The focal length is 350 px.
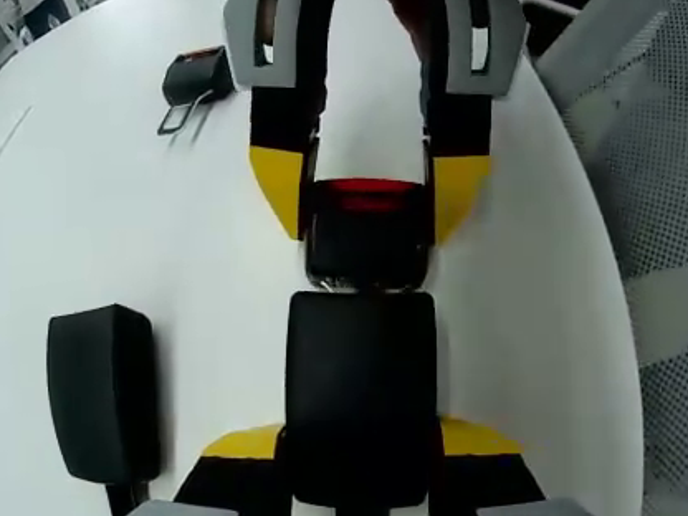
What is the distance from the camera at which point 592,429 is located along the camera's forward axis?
0.367 feet

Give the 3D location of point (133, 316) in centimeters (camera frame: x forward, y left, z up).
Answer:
(12.7, 8.8, -2.5)

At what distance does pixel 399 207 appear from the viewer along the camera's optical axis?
0.134 meters

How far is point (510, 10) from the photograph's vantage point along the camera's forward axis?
80 millimetres

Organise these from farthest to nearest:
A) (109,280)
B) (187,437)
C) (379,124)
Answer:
(379,124) > (109,280) > (187,437)

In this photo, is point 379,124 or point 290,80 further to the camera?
point 379,124

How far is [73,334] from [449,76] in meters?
0.174

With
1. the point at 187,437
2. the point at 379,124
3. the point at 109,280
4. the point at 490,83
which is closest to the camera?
the point at 490,83

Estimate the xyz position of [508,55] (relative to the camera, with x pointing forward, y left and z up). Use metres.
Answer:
(0.091, -0.053, 0.066)

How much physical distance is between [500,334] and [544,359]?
2.4 cm

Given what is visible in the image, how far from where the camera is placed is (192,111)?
0.203m

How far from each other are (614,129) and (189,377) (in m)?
0.286

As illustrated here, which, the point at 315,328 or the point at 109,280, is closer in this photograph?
the point at 315,328

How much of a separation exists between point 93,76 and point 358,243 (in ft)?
1.188

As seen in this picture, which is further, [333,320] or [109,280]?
[109,280]

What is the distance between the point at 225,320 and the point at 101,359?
0.058 metres

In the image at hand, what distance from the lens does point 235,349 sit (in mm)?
139

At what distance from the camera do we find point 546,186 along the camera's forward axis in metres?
0.169

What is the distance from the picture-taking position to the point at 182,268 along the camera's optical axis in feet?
0.518

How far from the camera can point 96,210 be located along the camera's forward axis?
0.179 metres

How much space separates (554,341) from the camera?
0.433ft

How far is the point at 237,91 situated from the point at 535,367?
243 mm

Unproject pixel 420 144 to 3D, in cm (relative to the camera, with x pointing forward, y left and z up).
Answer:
(18.5, -4.3, 6.3)
